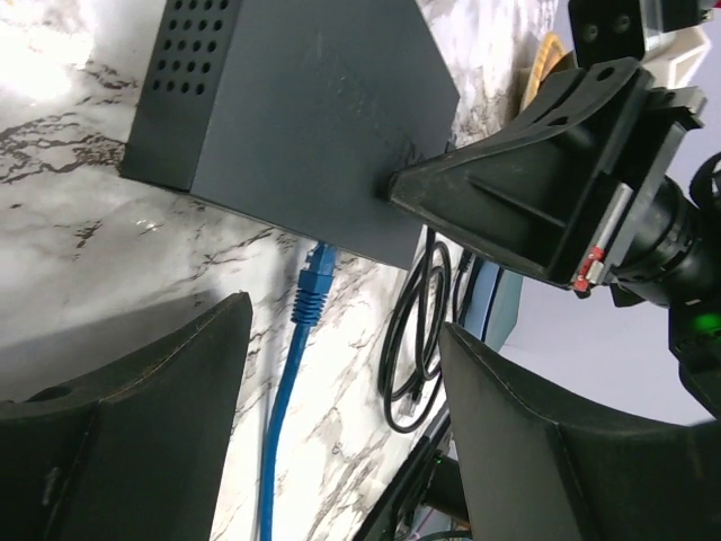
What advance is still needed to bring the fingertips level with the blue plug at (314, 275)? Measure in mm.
29 millimeters

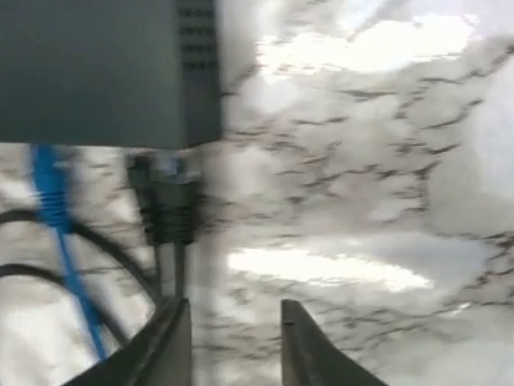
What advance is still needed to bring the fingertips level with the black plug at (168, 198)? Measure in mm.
51 millimeters

